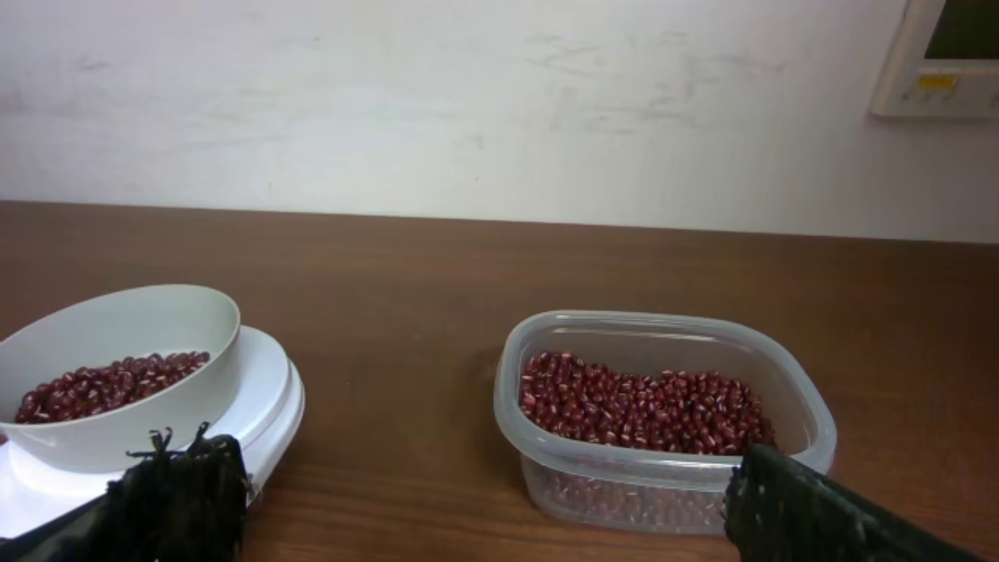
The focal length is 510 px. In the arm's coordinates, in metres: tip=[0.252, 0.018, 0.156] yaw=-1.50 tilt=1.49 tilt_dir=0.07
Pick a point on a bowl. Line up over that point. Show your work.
Bowl: pixel (167, 319)
Going straight down, the gripper lands: below the image
Offset right in the image ≈ -0.210 m
Offset up in the image ≈ 0.197 m
Image right, in the arm's axes = (cos(yaw), sin(yaw)) = (cos(-1.50), sin(-1.50)) = (0.071, -0.997)
Image up, in the arm's axes = (-sin(yaw), cos(yaw)) = (0.997, 0.071)
Move = offset right · image right + offset up · image up = -0.210 · (0.071, -0.997) + 0.197 · (0.997, 0.071) = (0.181, 0.223) m
Target = tip + move = (0.252, 0.018) + (0.181, 0.223) = (0.433, 0.241) m
Distance to move = √(0.181² + 0.223²) = 0.287 m
Lined up before the move (within 0.02 m)? 0.287 ≥ 0.02, so no
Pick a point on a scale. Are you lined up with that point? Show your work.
Scale: pixel (42, 490)
Going straight down, the gripper lands: below the image
Offset right in the image ≈ -0.223 m
Offset up in the image ≈ 0.097 m
Image right, in the arm's axes = (cos(yaw), sin(yaw)) = (cos(-1.50), sin(-1.50)) = (0.071, -0.997)
Image up, in the arm's axes = (-sin(yaw), cos(yaw)) = (0.997, 0.071)
Move = offset right · image right + offset up · image up = -0.223 · (0.071, -0.997) + 0.097 · (0.997, 0.071) = (0.081, 0.229) m
Target = tip + move = (0.252, 0.018) + (0.081, 0.229) = (0.333, 0.247) m
Distance to move = √(0.081² + 0.229²) = 0.243 m
Lined up (within 0.02 m)? 0.243 ≥ 0.02, so no
